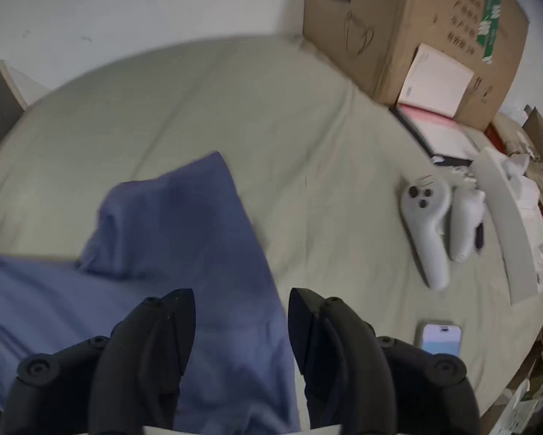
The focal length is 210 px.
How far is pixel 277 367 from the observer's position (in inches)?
5.63

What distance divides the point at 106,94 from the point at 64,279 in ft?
1.517

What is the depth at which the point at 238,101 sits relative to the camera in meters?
0.306

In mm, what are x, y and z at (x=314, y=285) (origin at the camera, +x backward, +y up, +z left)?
(-178, -60, -39)

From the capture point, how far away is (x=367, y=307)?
17.2 centimetres

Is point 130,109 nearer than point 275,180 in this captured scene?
No

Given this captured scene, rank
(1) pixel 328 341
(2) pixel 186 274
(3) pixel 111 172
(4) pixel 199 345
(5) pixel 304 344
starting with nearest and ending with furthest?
(1) pixel 328 341, (5) pixel 304 344, (4) pixel 199 345, (2) pixel 186 274, (3) pixel 111 172

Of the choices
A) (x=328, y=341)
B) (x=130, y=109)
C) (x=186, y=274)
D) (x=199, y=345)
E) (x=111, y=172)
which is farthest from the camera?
(x=130, y=109)

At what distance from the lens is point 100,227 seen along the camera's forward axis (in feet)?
0.579

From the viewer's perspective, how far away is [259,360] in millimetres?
144

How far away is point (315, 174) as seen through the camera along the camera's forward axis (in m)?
0.238

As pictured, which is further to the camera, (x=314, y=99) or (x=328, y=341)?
(x=314, y=99)

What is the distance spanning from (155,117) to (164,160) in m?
0.119

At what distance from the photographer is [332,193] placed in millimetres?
227

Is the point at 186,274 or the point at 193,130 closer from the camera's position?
the point at 186,274

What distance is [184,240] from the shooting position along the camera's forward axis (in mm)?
185

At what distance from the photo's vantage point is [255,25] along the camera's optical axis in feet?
1.931

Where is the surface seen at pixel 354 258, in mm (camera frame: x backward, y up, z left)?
(-193, -40, -82)

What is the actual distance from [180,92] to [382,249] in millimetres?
412

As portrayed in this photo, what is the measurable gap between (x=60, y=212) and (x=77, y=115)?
314 millimetres

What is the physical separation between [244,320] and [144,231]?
0.129 metres

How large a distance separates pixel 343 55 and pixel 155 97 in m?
0.458

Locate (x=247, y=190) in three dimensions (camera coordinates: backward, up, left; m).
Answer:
(-0.220, 0.029, 0.025)
